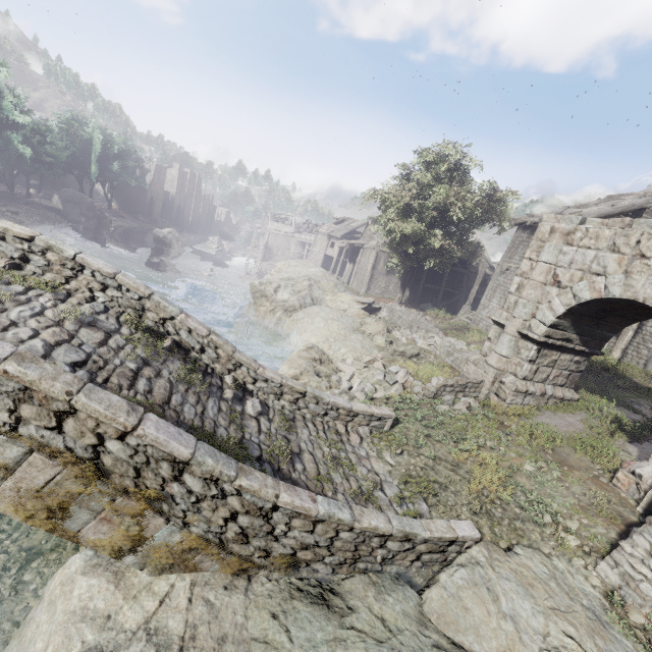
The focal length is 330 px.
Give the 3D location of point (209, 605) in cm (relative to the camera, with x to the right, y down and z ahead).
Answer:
(-157, 376, 439)

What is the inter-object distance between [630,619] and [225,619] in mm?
6426

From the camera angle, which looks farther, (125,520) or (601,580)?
(601,580)

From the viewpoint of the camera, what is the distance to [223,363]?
7.77m

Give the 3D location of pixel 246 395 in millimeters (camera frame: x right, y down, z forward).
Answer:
(-1914, 1670, 7801)

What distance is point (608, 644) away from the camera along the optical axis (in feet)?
15.8

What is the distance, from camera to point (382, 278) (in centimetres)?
3506

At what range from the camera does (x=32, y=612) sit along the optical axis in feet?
14.8

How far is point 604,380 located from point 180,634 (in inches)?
709

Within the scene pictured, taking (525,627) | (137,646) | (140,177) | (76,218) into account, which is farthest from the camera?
(140,177)

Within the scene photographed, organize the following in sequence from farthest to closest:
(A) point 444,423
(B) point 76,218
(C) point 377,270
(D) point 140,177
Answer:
(D) point 140,177 → (B) point 76,218 → (C) point 377,270 → (A) point 444,423

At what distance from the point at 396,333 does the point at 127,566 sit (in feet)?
49.2

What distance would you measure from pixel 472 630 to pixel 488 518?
2.60m

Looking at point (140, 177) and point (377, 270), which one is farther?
point (140, 177)

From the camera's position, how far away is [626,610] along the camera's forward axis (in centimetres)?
539

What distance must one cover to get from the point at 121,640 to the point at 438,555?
16.4 ft

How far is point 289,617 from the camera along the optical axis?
14.7ft

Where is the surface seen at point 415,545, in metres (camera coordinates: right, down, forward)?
(1.57, 3.87, 5.75)

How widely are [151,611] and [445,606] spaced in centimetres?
422

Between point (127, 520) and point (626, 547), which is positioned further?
point (626, 547)

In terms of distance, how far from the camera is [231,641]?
4176mm

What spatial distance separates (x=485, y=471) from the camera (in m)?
8.25

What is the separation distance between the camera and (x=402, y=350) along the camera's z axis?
14492 mm
